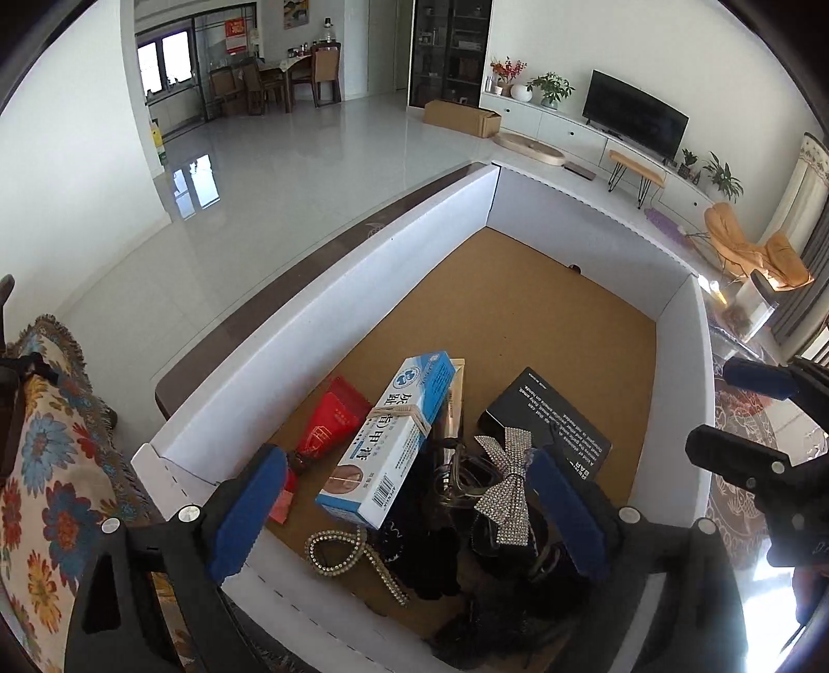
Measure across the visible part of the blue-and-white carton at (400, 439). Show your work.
Physical size ~ 3.9 cm
Endpoints: (365, 420), (420, 451)
Size in the image = sqrt((420 - 365)**2 + (451 - 420)**2) = 63 px
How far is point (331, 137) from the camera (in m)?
2.144
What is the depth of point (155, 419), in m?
0.802
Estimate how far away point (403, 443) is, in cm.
17.5
